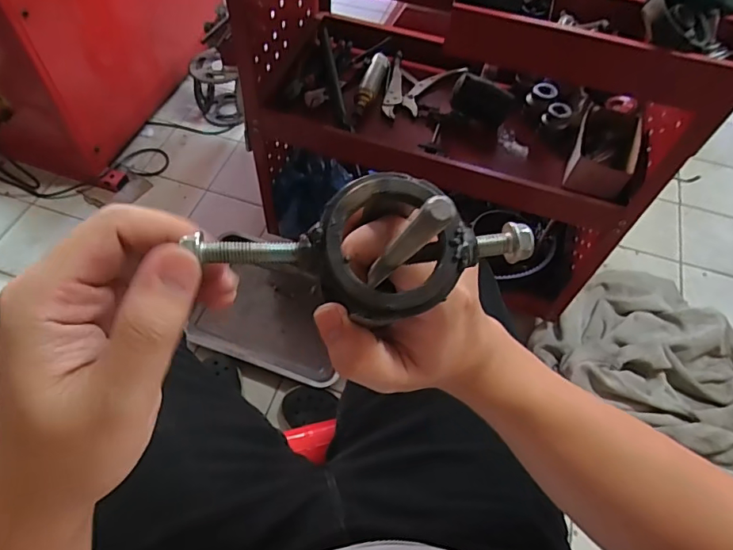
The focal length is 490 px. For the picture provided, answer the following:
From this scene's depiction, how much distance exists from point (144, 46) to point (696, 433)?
5.128 ft

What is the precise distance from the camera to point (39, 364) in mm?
149

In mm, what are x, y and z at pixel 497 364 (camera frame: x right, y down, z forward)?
(69, 48, 266)

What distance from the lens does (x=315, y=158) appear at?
41.99 inches

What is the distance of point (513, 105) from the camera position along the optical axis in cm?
91.5

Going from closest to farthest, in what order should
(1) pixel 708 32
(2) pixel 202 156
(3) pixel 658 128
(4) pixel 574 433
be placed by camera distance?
(4) pixel 574 433, (1) pixel 708 32, (3) pixel 658 128, (2) pixel 202 156

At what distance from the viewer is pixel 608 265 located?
3.896ft

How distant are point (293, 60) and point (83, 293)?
874 millimetres

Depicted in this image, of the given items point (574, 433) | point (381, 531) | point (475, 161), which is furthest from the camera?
point (475, 161)

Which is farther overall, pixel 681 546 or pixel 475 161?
pixel 475 161

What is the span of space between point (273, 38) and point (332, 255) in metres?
0.799

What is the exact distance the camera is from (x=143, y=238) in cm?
16.4

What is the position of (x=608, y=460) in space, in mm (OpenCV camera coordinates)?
(131, 102, 276)

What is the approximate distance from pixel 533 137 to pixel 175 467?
80.0 cm

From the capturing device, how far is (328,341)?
21.0 centimetres

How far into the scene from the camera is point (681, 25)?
483mm

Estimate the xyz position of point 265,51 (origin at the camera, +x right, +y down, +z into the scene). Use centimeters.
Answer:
(-17.4, -38.1, 82.0)

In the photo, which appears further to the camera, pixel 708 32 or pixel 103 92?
pixel 103 92

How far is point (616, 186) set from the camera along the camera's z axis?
2.601 feet

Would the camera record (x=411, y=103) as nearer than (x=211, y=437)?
No

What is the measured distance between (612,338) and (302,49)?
858mm

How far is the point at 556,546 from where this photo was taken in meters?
0.411

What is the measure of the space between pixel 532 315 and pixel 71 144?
1131 millimetres
